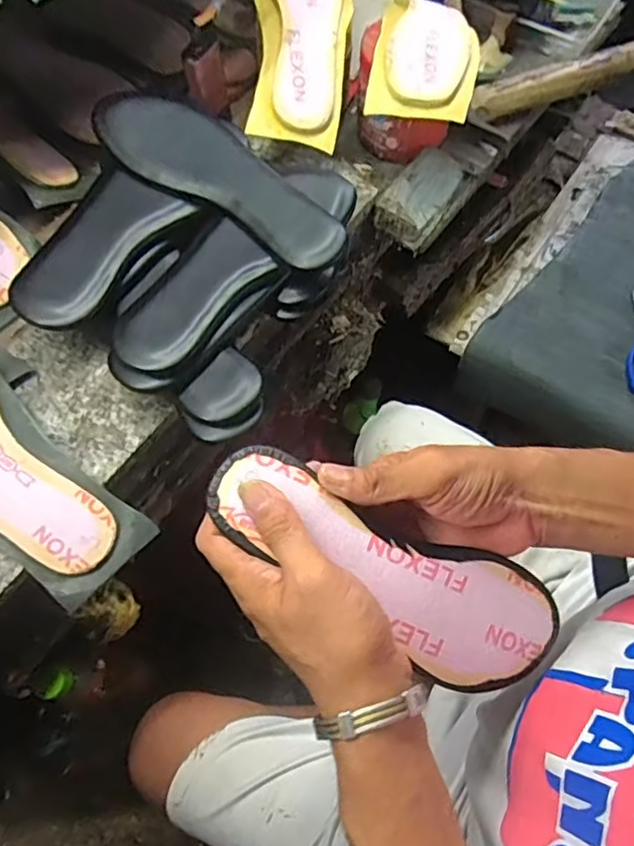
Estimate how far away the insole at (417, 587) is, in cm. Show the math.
Endpoints: (207, 489), (544, 658)
Actual size: about 23.1 cm
Apparent size = sqrt((544 - 207)^2 + (658 - 489)^2) = 377 px
Focal length: about 610 px
Distance = focal length * actual size / apparent size = 610 * 23.1 / 377 = 37.4 cm
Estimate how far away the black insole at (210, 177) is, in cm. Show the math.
Endpoints: (98, 107), (342, 250)
Actual size: about 24.2 cm
Apparent size = sqrt((342 - 98)^2 + (250 - 107)^2) = 283 px
Distance = focal length * actual size / apparent size = 610 * 24.2 / 283 = 52.2 cm
